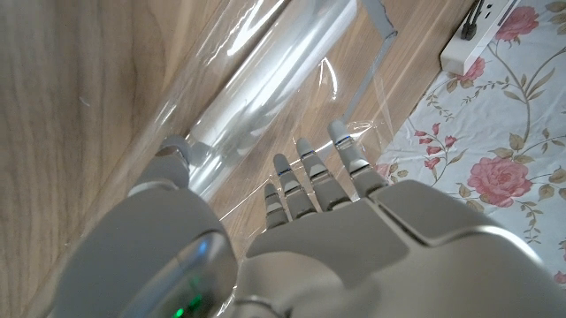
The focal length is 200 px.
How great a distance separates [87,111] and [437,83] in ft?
1.951

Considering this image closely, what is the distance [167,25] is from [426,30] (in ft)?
1.232

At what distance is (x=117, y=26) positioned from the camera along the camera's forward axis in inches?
4.27

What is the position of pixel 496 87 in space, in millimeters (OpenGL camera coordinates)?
(422, 137, -381)

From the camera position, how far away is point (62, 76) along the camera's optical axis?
0.106 m

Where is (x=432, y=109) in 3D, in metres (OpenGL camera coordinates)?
(0.352, 0.114, -0.451)

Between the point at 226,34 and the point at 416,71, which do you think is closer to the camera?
the point at 226,34

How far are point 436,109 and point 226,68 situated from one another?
497 mm

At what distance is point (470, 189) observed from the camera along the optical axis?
401mm

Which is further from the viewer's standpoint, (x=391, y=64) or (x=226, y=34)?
(x=391, y=64)

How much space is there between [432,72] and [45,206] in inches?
23.74

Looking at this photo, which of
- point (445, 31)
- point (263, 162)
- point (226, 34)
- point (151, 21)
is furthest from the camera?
point (445, 31)

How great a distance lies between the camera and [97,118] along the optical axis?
125 millimetres

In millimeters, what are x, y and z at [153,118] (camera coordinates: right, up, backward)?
(-92, 30, -144)

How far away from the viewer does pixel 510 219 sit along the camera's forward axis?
36.6 cm

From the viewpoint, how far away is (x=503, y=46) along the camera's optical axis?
37.7 centimetres

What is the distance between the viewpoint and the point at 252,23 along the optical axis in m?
0.149

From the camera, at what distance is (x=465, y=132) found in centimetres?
40.9

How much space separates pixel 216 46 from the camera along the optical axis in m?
0.143

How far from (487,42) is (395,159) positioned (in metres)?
0.260

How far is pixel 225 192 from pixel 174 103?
11.4 centimetres

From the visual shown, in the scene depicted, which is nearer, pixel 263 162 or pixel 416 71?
pixel 263 162

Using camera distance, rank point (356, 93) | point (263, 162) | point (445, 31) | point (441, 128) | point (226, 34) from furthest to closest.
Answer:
1. point (441, 128)
2. point (445, 31)
3. point (356, 93)
4. point (263, 162)
5. point (226, 34)
